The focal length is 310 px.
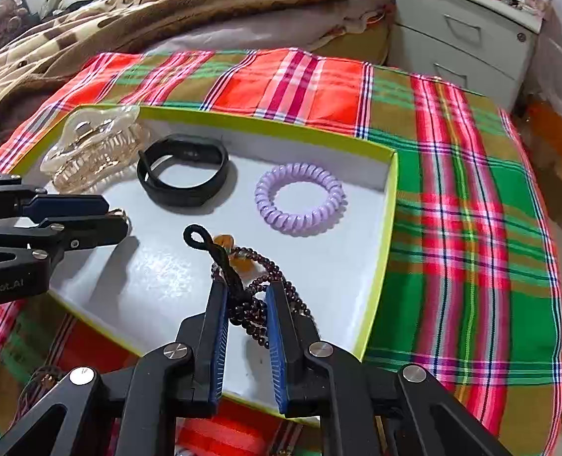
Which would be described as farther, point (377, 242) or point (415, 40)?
point (415, 40)

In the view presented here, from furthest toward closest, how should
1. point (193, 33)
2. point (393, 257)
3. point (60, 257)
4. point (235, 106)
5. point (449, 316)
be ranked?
point (193, 33) → point (235, 106) → point (393, 257) → point (449, 316) → point (60, 257)

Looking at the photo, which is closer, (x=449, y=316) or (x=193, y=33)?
(x=449, y=316)

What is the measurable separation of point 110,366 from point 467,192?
251 mm

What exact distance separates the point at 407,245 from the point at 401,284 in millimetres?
26

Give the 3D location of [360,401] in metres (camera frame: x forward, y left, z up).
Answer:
(0.059, -0.019, -0.039)

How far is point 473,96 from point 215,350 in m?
0.351

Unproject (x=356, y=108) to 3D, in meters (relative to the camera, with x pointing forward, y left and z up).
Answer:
(0.240, -0.066, 0.100)

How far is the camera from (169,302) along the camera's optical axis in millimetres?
150

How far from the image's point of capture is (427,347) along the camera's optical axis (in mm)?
135

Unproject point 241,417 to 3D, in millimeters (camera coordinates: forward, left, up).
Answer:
(120, 16, -88)

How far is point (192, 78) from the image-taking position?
275mm

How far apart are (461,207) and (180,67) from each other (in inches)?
12.61

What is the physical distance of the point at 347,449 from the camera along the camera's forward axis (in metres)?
0.046

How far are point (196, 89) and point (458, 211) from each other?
24.5cm

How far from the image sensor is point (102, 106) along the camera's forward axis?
0.216m

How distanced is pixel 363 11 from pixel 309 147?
0.713m

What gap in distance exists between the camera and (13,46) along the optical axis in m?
0.804

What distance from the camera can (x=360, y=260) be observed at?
164 mm

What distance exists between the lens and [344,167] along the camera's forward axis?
0.189 m

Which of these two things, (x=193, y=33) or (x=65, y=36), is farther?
(x=65, y=36)

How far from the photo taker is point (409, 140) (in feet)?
0.731

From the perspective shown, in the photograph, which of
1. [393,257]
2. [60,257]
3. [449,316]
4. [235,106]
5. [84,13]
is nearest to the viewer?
[60,257]
